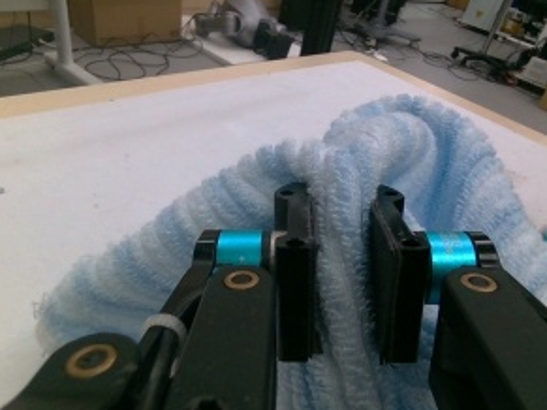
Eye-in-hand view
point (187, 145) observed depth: 34.3 centimetres
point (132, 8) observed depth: 223.8 centimetres
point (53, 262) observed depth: 22.6 centimetres
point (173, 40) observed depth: 247.9 centimetres
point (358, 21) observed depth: 326.3 centimetres
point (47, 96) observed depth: 39.9 centimetres
